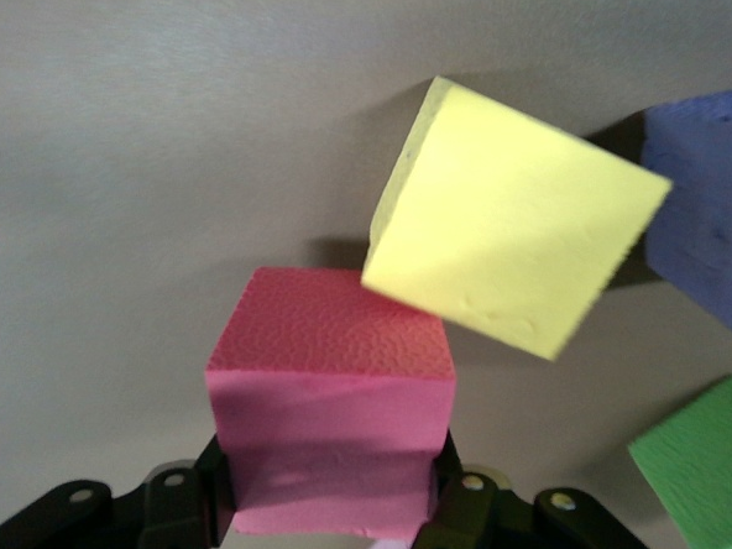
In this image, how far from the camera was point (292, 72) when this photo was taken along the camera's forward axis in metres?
0.169

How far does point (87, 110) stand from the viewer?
17.8 cm

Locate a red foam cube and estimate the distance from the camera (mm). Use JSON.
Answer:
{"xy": [331, 402], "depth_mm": 122}

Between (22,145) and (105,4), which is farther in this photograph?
(22,145)

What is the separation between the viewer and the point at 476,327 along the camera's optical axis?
14.2 centimetres

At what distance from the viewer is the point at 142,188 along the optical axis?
0.190 m

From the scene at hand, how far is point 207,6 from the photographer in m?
0.161

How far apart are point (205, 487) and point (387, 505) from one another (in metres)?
0.052

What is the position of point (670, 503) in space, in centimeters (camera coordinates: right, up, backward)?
(12.9, -9.7, -20.2)

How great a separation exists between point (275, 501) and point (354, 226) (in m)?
0.103

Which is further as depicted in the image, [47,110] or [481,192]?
[47,110]

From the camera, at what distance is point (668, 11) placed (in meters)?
0.154

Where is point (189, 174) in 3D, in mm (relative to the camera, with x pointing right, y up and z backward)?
(-69, 39, -187)

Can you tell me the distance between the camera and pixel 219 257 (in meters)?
0.201

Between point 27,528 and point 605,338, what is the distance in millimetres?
206

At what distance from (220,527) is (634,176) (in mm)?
142

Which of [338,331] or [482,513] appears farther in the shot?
[338,331]

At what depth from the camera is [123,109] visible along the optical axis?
17.7 centimetres
